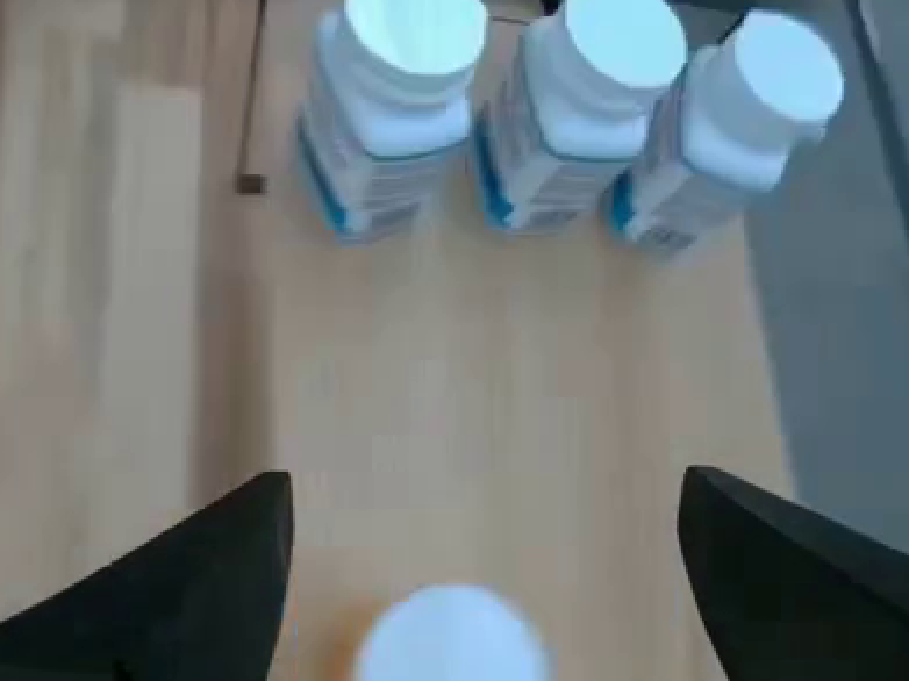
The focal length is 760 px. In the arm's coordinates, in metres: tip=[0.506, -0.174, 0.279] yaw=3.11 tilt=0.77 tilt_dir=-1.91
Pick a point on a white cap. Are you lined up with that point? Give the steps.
White cap: at (452, 668)
Spot straight below the gripper: (324, 588)
Gap right in the picture ~ 0.018 m
Gap up in the picture ~ -0.022 m
Picture right, in the arm's axes = (cos(yaw), sin(yaw)) = (cos(3.11), sin(3.11)) = (-1.000, 0.032)
Picture up, in the arm's axes = (-sin(yaw), cos(yaw)) = (-0.032, -1.000)
Move = gap right * picture right + gap up * picture up = 0.018 * (-1.000, 0.032) + (-0.022) * (-0.032, -1.000) = (-0.017, 0.023) m
New position = tip + move = (0.506, -0.174) + (-0.017, 0.023) = (0.489, -0.151) m
Length of the move = sqrt((-0.017)**2 + 0.023**2) = 0.029 m
Lined up (within 0.02 m)? 0.029 >= 0.02, so no
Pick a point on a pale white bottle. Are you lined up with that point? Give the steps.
Pale white bottle: at (752, 103)
Spot straight below the gripper: (324, 588)
Gap right in the picture ~ 0.108 m
Gap up in the picture ~ 0.136 m
Picture right, in the arm's axes = (cos(yaw), sin(yaw)) = (cos(3.11), sin(3.11)) = (-1.000, 0.032)
Picture up, in the arm's axes = (-sin(yaw), cos(yaw)) = (-0.032, -1.000)
Move = gap right * picture right + gap up * picture up = 0.108 * (-1.000, 0.032) + 0.136 * (-0.032, -1.000) = (-0.112, -0.133) m
New position = tip + move = (0.506, -0.174) + (-0.112, -0.133) = (0.394, -0.307) m
Length of the move = sqrt((-0.112)**2 + (-0.133)**2) = 0.174 m
Lined up (within 0.02 m)? 0.174 >= 0.02, so no
